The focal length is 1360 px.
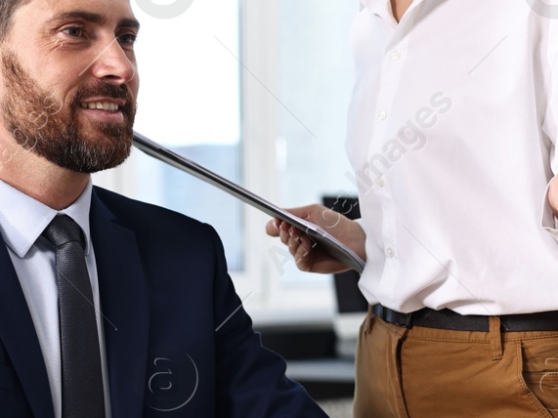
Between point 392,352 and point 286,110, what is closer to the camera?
point 392,352

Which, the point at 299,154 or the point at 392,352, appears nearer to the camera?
the point at 392,352

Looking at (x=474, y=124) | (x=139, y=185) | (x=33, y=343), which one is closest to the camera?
(x=33, y=343)

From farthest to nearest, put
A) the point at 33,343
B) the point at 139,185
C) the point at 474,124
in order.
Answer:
the point at 139,185
the point at 474,124
the point at 33,343

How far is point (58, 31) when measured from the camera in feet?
5.79

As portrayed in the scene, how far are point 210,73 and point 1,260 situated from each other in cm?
333

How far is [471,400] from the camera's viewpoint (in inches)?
70.8

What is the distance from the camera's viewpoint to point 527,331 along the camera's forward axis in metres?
1.78

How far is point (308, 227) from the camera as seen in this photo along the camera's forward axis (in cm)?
194

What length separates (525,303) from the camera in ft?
5.82

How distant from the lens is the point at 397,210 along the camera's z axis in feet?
6.25

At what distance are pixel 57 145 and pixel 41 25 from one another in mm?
161

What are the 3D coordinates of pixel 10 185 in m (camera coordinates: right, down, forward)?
(-0.34, -0.03, 1.75)

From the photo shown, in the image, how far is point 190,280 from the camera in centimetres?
179

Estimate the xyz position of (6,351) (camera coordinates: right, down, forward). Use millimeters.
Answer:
(-302, 158, 1533)

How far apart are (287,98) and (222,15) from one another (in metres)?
0.43

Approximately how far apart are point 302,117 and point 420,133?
3.33 m

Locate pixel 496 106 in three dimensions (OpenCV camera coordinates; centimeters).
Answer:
(30, -14, 183)

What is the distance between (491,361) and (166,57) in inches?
122

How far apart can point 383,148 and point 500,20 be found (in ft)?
0.80

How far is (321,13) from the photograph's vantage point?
5.36m

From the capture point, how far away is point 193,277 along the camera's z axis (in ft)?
5.88

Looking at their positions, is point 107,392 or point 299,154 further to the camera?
point 299,154
